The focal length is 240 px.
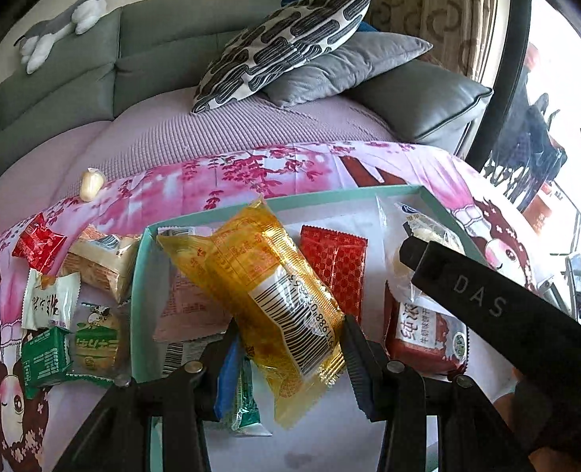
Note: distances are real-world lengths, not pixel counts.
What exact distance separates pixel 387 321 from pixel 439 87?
20.84 inches

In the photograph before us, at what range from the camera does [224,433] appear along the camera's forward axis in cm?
10.8

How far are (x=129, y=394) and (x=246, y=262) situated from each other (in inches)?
2.65

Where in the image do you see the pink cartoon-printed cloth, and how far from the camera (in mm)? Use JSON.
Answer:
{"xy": [197, 184], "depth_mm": 268}

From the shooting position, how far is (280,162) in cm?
30.3

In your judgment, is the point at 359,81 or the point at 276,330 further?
the point at 359,81

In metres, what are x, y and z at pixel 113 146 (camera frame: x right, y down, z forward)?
(-0.347, -0.188, 0.365)

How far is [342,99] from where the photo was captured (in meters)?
0.492

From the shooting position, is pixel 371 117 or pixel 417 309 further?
pixel 371 117

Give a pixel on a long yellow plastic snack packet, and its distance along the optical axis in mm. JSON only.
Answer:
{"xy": [268, 299], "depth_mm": 93}

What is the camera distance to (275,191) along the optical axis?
262 millimetres

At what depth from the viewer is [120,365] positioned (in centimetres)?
12.1

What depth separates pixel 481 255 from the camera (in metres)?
0.182

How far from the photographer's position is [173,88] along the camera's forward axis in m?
0.660

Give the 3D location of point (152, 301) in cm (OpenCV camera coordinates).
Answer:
(-10.0, 4.5, 15.2)

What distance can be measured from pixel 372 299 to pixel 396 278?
40 mm

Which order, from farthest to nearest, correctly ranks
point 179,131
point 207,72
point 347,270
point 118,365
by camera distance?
point 207,72
point 179,131
point 347,270
point 118,365

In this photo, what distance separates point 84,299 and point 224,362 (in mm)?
188

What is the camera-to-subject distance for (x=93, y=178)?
0.254 m
